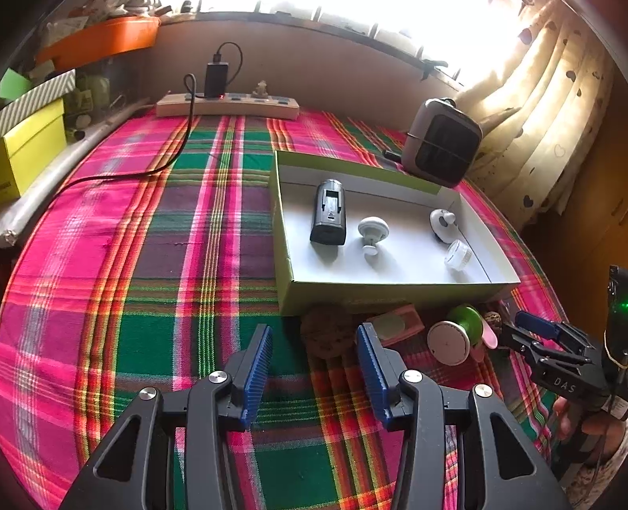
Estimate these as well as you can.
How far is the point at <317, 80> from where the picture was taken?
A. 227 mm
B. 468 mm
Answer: B
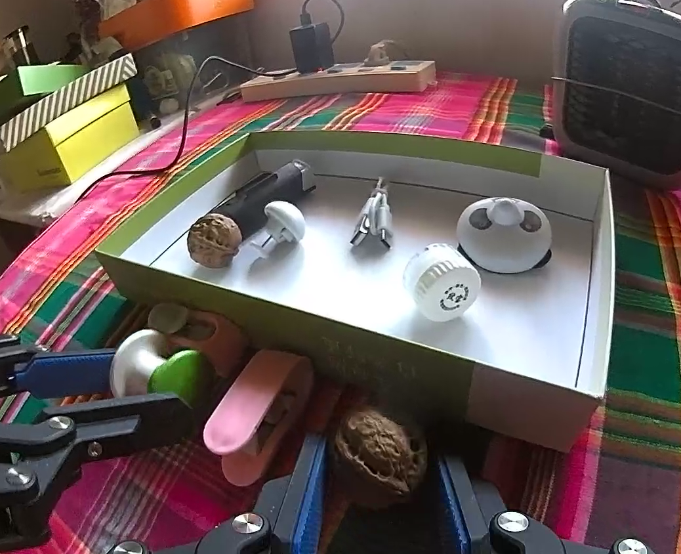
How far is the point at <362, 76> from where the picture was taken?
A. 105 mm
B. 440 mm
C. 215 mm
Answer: B
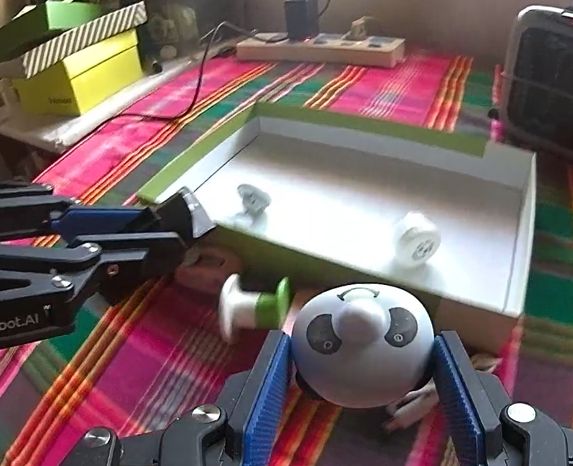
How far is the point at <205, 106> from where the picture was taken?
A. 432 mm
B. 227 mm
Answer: A
